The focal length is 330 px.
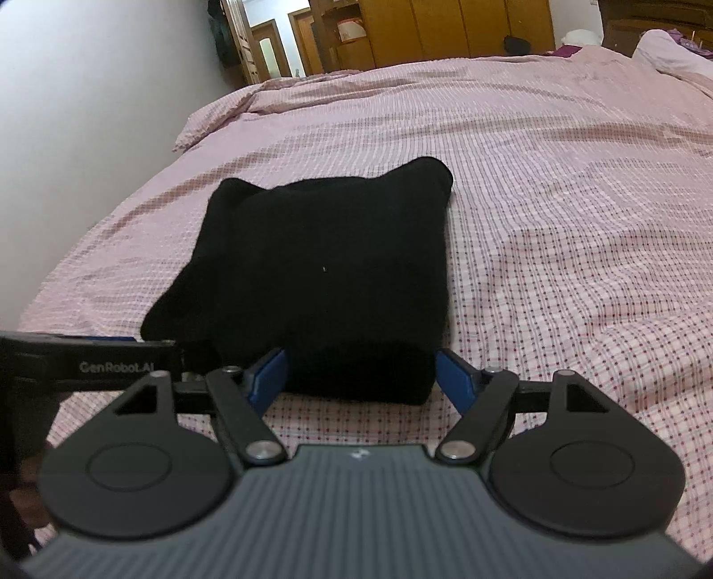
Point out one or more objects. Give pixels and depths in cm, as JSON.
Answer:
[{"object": "pink checked bedspread", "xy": [579, 267], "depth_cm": 21.4}]

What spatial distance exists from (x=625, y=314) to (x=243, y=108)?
1.306 metres

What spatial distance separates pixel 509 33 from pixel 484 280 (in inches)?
119.83

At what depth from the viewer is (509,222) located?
27.0 cm

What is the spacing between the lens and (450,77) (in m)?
0.915

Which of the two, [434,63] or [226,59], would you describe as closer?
[434,63]

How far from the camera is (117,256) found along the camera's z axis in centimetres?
43.9

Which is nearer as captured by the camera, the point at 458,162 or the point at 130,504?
the point at 130,504

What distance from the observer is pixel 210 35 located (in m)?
2.298

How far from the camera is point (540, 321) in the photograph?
189 millimetres

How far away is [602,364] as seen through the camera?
0.147 meters

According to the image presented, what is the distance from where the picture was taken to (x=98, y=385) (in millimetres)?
100

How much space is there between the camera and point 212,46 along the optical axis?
2.359 m

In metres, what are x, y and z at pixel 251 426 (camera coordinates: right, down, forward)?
(-0.025, 0.032, 0.065)

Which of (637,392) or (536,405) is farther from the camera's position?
(637,392)

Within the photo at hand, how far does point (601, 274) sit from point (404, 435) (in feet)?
0.616

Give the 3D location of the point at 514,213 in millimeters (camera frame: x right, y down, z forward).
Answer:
(141, -61, 281)

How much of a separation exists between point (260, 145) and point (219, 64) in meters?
2.814
